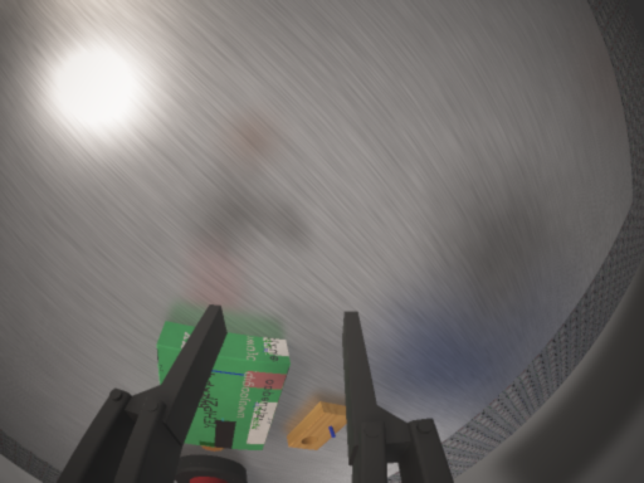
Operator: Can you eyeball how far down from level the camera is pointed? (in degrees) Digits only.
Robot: 66
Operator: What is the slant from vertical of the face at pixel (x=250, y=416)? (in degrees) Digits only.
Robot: 90
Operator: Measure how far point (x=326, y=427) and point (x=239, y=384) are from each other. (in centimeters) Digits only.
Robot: 11.3
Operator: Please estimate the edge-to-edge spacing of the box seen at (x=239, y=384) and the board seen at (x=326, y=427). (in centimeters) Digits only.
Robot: 3.2
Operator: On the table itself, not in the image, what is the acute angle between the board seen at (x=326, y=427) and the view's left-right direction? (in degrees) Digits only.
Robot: 57
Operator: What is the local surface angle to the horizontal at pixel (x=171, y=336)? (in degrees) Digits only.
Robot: 90
